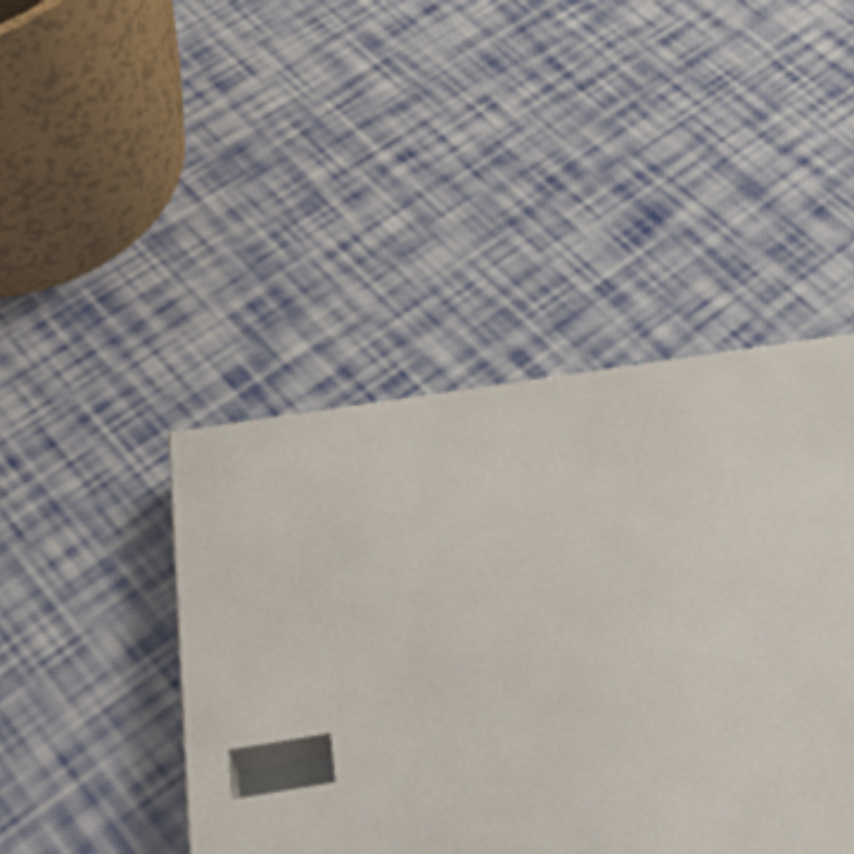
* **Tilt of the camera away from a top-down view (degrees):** 34
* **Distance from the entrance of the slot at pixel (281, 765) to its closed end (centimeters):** 1.2
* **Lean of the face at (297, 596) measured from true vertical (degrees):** 90
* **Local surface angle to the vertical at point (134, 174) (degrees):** 7
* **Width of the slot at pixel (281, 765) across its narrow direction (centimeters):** 1.1
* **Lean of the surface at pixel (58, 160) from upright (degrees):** 5
